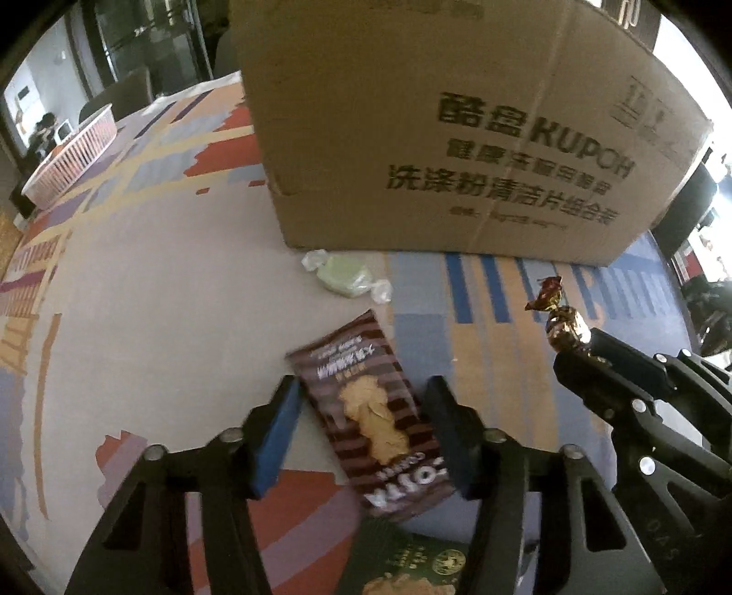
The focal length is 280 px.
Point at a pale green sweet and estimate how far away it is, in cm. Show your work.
Pixel: (344, 275)
Opposite edges: (331, 290), (360, 262)
Size in pixels = √((360 − 331)² + (290 − 262)²) = 40 px
True size ≈ 2.1 cm
Depth = focal length × true size ÷ size in pixels = 280 × 2.1 ÷ 40 = 14.7 cm
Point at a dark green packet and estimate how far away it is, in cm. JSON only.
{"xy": [384, 550], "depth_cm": 8.3}
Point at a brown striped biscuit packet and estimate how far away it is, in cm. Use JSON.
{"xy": [359, 391], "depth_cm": 11.3}
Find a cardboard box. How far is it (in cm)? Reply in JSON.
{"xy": [494, 127], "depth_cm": 7.6}
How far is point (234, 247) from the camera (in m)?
0.158
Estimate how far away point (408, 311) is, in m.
0.139
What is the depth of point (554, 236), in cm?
12.8
